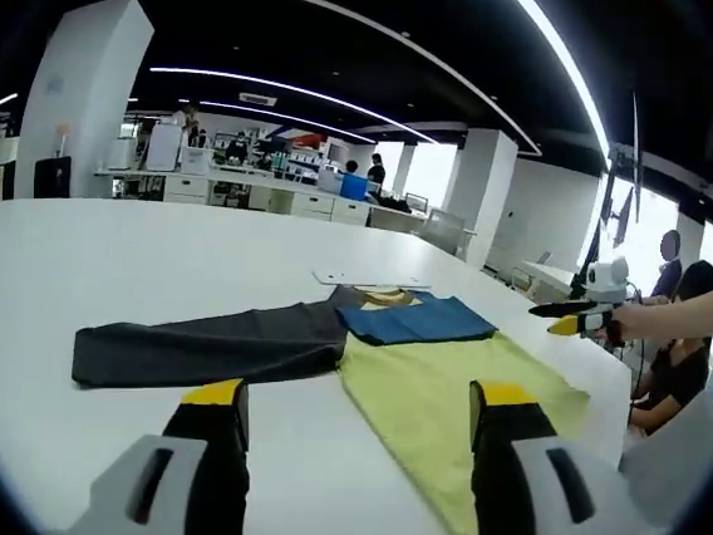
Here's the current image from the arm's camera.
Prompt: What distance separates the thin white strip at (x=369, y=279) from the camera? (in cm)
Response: It's about 57.0 cm away.

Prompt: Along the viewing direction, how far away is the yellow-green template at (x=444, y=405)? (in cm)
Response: It's 25.4 cm away.

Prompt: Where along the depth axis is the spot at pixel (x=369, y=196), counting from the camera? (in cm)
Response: Looks like 278.0 cm.

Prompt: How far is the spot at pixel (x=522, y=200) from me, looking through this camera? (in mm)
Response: It's about 4281 mm away.

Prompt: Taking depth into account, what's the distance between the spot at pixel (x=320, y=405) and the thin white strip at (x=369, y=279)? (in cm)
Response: Roughly 36.8 cm in a straight line.

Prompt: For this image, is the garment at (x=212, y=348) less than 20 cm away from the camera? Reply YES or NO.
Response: NO

